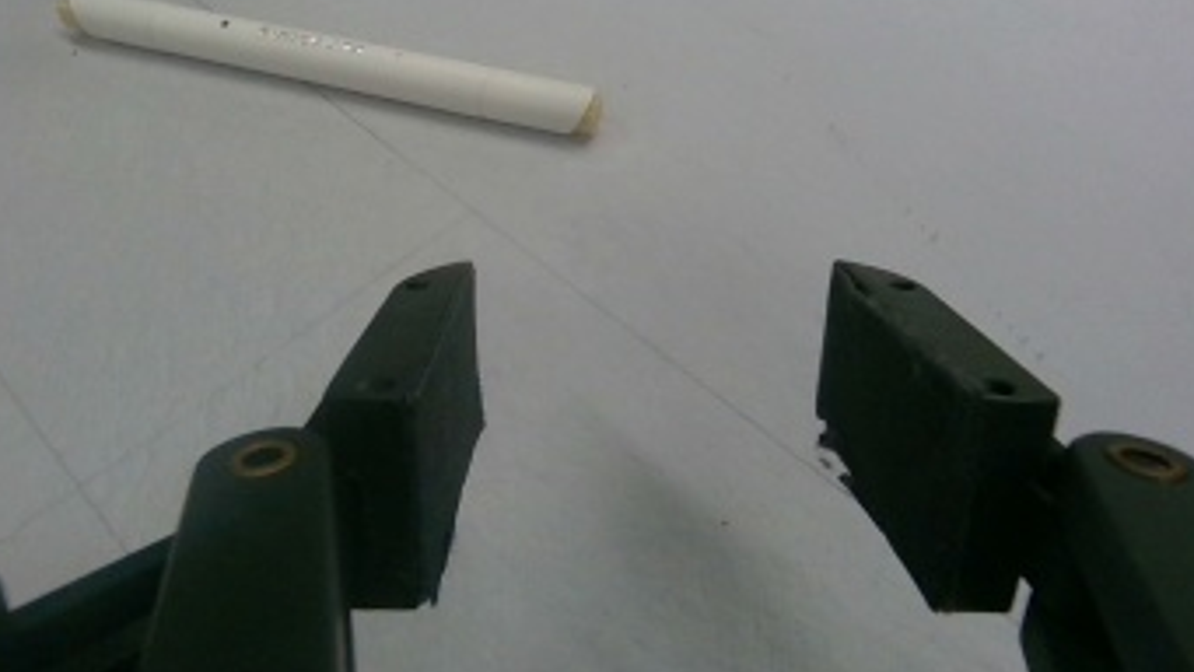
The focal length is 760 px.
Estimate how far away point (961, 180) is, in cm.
19.3
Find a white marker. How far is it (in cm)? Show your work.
Pixel: (540, 103)
Opposite edges: (60, 7), (599, 115)
Size in pixels = sqrt((599 - 60)^2 + (115 - 7)^2) = 550 px
Actual size: about 14.5 cm
Distance from the camera = focal length * actual size / size in pixels = 760 * 14.5 / 550 = 20.0 cm
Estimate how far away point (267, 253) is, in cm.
16.4
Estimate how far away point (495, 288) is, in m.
0.162
